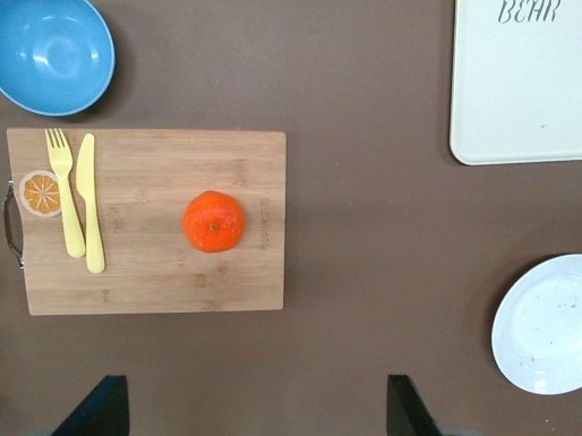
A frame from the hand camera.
Horizontally, the gripper falls on this side of the cutting board seen at (159, 271) in the photo: right
In camera directions, the cutting board seen at (159, 271) must be moved to the orange seen at (215, 221) by 84 mm to the right, 65 mm up and 66 mm back.
